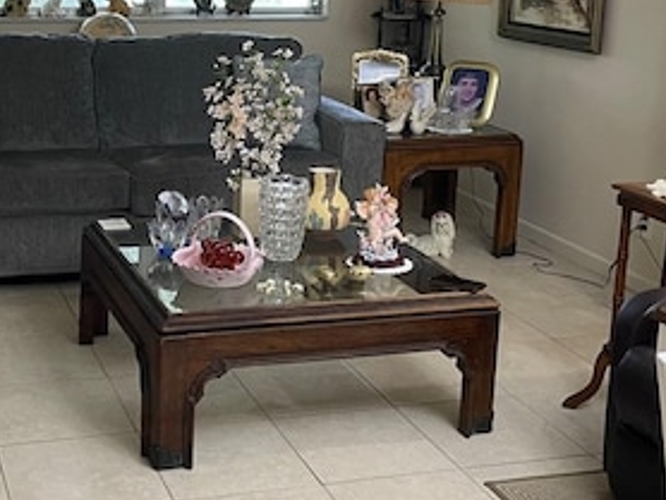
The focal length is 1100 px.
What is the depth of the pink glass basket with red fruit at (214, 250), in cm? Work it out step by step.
Endpoints: (189, 280), (246, 223)
Real size ≈ 22.7 cm
Apparent size = sqrt((246 - 189)^2 + (280 - 223)^2) = 81 px
Depth = focal length * real size / apparent size = 1100 * 22.7 / 81 = 308.3 cm
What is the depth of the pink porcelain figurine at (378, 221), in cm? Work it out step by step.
Endpoints: (375, 184), (383, 268)
Real size ≈ 24.7 cm
Apparent size = sqrt((383 - 375)^2 + (268 - 184)^2) = 84 px
Depth = focal length * real size / apparent size = 1100 * 24.7 / 84 = 323.5 cm
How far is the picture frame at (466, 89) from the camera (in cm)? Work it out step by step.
Endpoints: (472, 61), (472, 123)
Real size ≈ 28.1 cm
Apparent size = 123 - 61 = 62 px
Depth = focal length * real size / apparent size = 1100 * 28.1 / 62 = 498.5 cm
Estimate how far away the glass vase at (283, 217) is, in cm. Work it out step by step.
Endpoints: (285, 173), (278, 263)
Real size ≈ 27.0 cm
Apparent size = sqrt((285 - 278)^2 + (263 - 173)^2) = 90 px
Depth = focal length * real size / apparent size = 1100 * 27.0 / 90 = 330.0 cm
